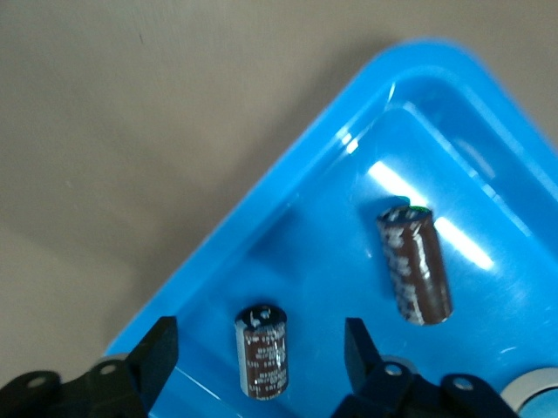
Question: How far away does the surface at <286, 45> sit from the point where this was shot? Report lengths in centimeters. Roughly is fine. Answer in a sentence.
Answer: The distance between the lens and the surface at <286, 45> is 17 cm.

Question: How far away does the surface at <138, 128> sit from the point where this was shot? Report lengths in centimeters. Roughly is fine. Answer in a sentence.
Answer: The distance between the lens and the surface at <138, 128> is 18 cm.

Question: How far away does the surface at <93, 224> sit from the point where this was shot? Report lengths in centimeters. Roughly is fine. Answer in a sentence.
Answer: The distance between the lens and the surface at <93, 224> is 20 cm.

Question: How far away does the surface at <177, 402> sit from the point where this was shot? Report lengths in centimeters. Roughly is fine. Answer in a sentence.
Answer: The distance between the lens and the surface at <177, 402> is 21 cm.

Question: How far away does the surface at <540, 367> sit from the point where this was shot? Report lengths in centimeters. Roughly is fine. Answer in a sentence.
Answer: The distance between the lens and the surface at <540, 367> is 22 cm.

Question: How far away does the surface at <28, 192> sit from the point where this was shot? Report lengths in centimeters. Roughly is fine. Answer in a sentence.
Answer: The distance between the lens and the surface at <28, 192> is 19 cm.

